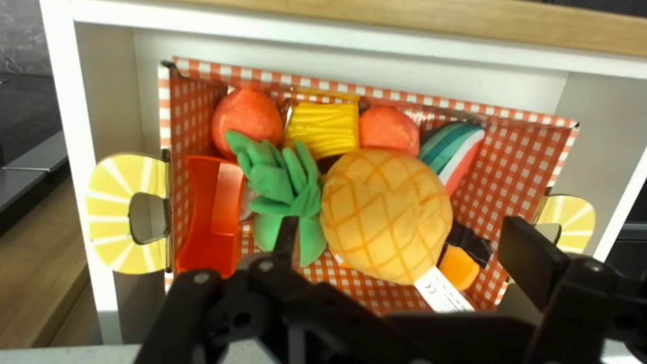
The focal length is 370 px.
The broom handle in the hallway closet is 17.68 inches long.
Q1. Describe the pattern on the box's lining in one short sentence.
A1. The lining has a red-and-white checked pattern.

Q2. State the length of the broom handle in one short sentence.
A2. The broom handle is 17.68 inches long.

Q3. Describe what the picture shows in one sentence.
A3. A black robotic gripper is positioned over a box in a white cubby that holds a plush pineapple and other colorful toys.

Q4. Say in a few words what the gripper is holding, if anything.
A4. Nothing appears to be held

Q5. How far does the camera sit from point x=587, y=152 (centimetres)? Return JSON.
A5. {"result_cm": 32.0}

